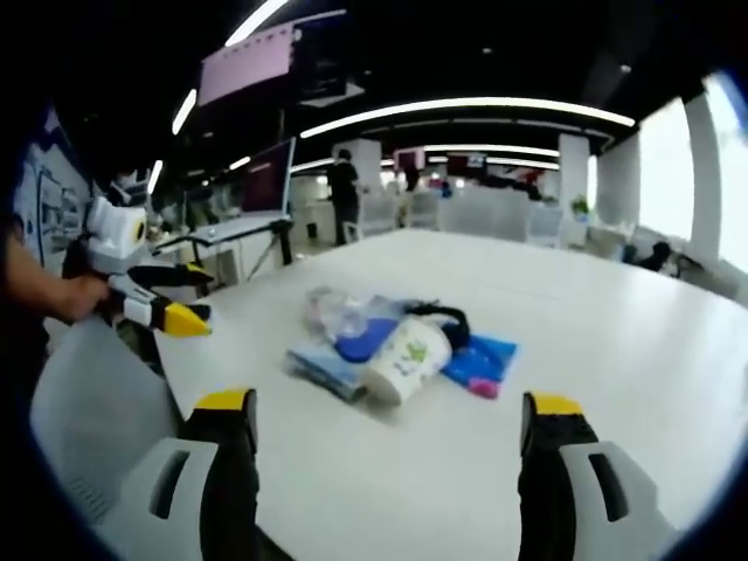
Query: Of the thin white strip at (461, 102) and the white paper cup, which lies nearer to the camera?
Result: the white paper cup
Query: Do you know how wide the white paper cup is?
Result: about 0.06 meters
